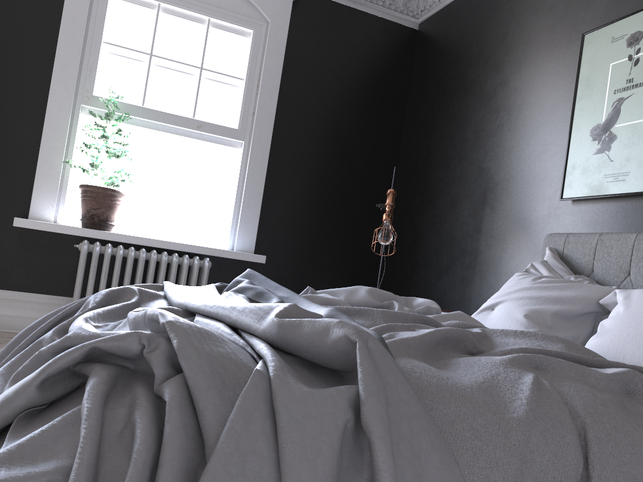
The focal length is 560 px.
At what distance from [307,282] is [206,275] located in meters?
1.11

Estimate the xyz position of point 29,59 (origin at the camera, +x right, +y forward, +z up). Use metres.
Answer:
(-2.34, 4.48, 1.55)

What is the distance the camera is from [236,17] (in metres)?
4.96

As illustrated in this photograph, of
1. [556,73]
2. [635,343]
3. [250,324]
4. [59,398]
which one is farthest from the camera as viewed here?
[556,73]

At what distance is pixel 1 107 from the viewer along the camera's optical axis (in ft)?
14.5

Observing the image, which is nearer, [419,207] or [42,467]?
[42,467]

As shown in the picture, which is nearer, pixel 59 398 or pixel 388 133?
pixel 59 398

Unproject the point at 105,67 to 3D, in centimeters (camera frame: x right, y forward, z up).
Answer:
(-179, 460, 153)

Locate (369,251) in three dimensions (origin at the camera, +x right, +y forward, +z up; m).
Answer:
(0.48, 5.62, 0.01)

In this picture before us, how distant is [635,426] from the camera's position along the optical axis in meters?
1.36

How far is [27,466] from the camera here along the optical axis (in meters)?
0.84

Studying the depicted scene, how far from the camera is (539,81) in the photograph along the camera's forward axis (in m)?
3.93

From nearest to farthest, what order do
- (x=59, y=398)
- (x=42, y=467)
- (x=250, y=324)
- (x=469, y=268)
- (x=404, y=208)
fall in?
(x=42, y=467)
(x=59, y=398)
(x=250, y=324)
(x=469, y=268)
(x=404, y=208)

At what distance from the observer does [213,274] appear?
16.6 feet

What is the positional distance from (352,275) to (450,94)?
1933mm

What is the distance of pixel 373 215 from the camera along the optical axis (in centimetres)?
562

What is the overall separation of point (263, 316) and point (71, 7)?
14.1 ft

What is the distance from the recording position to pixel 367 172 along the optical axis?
5581 millimetres

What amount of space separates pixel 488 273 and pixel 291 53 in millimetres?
2792

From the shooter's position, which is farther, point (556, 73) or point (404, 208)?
point (404, 208)

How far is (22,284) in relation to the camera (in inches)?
177

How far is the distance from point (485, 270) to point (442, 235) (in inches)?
27.4

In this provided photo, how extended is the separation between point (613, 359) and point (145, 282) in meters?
3.64
